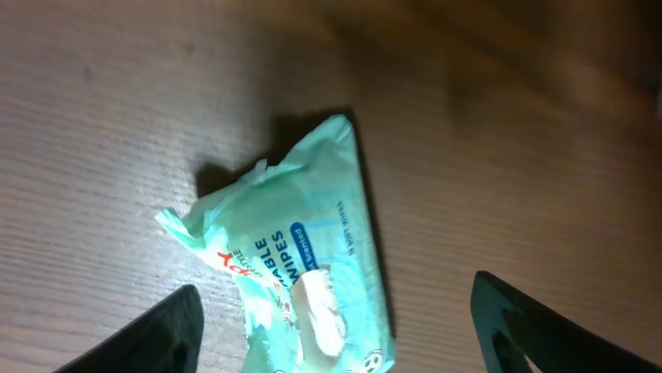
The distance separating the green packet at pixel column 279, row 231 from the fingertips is 31 mm.
